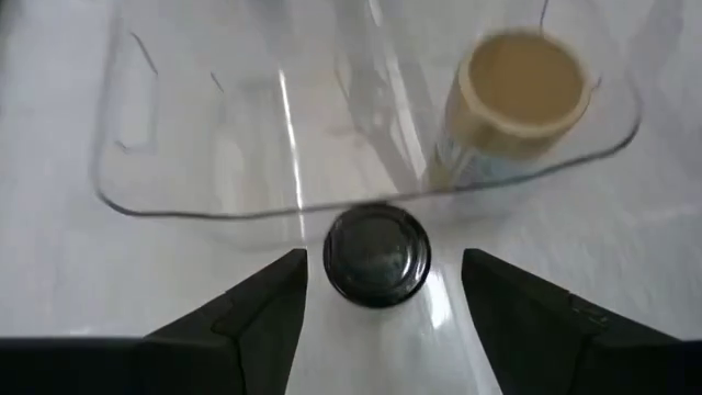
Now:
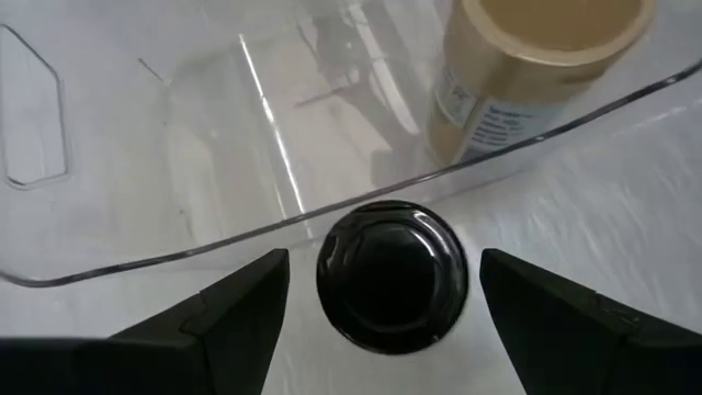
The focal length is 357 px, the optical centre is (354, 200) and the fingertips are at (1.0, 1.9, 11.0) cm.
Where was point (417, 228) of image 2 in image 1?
[398, 226]
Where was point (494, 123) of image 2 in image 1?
[474, 169]
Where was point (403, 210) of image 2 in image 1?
[391, 211]
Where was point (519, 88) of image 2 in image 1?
[495, 145]
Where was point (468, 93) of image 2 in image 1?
[457, 145]
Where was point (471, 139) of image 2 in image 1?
[457, 180]
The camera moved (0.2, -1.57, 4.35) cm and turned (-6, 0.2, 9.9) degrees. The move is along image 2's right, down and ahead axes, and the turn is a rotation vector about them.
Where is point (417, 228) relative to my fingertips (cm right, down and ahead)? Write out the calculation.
In image 1: (398, 226)
Lens distortion: small
With the camera's turn undone = (398, 226) rotated by (6, -0.2, -9.9) degrees = (397, 181)
Disparity in y = 181 − 228 = -47 px
Pixels from centre = 181 − 200 = -19 px
Depth = (focal length × move down − pixels from centre × move ahead) / disparity = (357 × (-1.57) − (-19) × 4.35) / (-47) = (-560.49 − (-82.65)) / (-47) = -477.84 / (-47) = 10.2 cm
Right of the camera = (x − centre x) × depth / focal length = (417 − 354) × 10.2 / 357 = 1.8 cm
Down from the camera = (y − centre y) × depth / focal length = (228 − 200) × 10.2 / 357 = 0.8 cm
Offset = (right, down, depth) − fingertips = (1.8, 0.8, 10.2) − (1.0, 1.9, 11.0) = (0.8, -1.1, -0.8) cm
Is that point where the fingertips would close? maybe
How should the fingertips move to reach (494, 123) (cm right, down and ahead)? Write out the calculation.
In image 1: (474, 169)
Lens distortion: small
With the camera's turn undone = (474, 169) rotated by (6, -0.2, -9.9) degrees = (464, 111)
Disparity in x = 464 − 494 = -30 px
Pixels from centre = 464 − 354 = 110 px
Depth = (focal length × move right − pixels from centre × move ahead) / disparity = (357 × 0.2 − 110 × 4.35) / (-30) = (71.4 − 478.5) / (-30) = -407.1 / (-30) = 13.6 cm
Right of the camera = (x − centre x) × depth / focal length = (494 − 354) × 13.6 / 357 = 5.3 cm
Down from the camera = (y − centre y) × depth / focal length = (123 − 200) × 13.6 / 357 = -2.9 cm
Offset = (right, down, depth) − fingertips = (5.3, -2.9, 13.6) − (1.0, 1.9, 11.0) = (4.3, -4.8, 2.6) cm
Is that point where the fingertips would close? no
